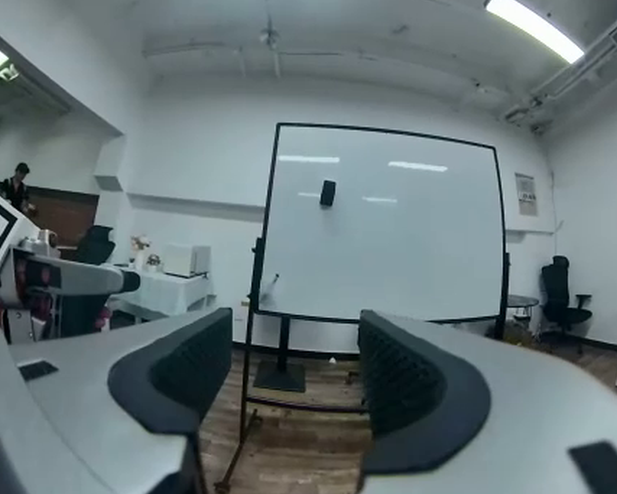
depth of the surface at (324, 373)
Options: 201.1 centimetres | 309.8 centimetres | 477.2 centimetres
201.1 centimetres
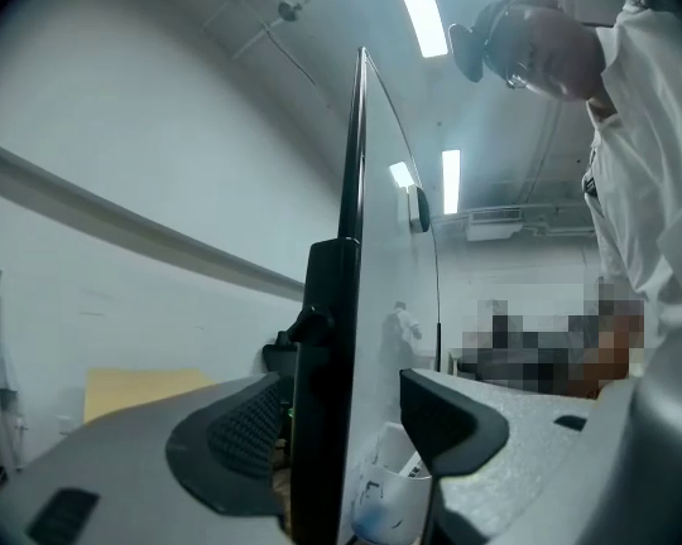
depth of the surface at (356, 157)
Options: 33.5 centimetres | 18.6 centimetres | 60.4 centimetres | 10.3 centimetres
18.6 centimetres
